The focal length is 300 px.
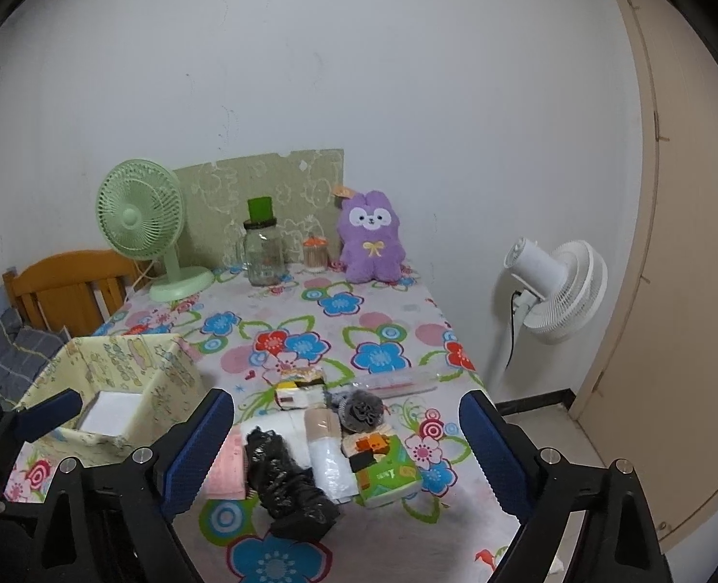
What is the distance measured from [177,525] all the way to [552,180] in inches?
41.79

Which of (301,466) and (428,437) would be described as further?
(428,437)

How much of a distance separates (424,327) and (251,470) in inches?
13.62

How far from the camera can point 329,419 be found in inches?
9.98

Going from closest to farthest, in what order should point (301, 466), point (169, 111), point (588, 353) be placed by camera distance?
point (301, 466) < point (169, 111) < point (588, 353)

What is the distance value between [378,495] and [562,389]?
134.4 centimetres

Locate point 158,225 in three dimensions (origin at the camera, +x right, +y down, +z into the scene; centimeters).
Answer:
(-38.3, -13.3, 47.2)

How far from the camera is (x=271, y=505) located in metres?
0.185

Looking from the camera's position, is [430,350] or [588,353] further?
[588,353]

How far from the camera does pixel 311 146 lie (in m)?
0.643

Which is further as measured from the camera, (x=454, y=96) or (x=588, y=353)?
(x=588, y=353)

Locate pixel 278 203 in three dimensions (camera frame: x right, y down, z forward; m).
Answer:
(-0.195, -0.219, 0.693)

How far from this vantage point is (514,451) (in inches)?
2.74

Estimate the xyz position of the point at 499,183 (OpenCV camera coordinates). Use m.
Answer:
(0.381, -0.296, 0.707)

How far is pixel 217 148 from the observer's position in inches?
24.23

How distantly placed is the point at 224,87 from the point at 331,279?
1.823ft

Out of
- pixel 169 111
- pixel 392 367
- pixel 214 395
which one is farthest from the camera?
pixel 169 111

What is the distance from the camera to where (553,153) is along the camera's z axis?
2.196 ft

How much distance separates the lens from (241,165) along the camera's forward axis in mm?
644

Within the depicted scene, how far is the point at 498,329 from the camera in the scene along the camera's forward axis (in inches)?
35.57

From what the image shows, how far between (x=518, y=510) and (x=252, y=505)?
237 millimetres

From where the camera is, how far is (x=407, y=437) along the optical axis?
0.279m
